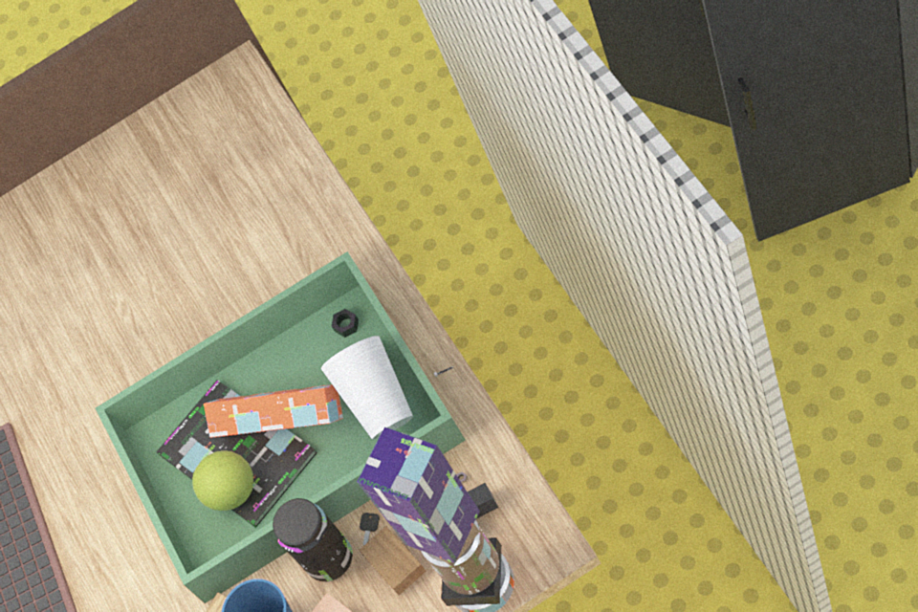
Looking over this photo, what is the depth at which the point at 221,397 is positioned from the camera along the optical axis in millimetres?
2610

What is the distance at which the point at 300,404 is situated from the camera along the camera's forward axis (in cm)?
248.8

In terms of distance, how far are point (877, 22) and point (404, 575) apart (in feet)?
4.162

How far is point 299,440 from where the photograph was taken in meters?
2.550

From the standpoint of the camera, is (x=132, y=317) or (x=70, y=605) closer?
(x=70, y=605)

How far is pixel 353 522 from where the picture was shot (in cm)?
249.3

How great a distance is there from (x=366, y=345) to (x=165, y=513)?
367 millimetres

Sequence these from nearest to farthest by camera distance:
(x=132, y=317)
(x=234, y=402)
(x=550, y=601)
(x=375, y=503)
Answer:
1. (x=375, y=503)
2. (x=234, y=402)
3. (x=132, y=317)
4. (x=550, y=601)

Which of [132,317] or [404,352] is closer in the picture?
[404,352]

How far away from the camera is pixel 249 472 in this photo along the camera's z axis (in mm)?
2492

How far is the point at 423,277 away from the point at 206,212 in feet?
3.177

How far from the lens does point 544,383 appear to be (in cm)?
352.6

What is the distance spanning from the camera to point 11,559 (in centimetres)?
257.2

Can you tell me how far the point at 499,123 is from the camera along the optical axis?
9.953 feet

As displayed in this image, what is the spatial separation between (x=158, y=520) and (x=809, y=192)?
1.490m

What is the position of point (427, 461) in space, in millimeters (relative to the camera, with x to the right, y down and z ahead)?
(-33, 166, 2057)

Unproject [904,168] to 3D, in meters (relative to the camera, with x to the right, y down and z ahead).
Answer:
(0.807, -0.249, 3.480)
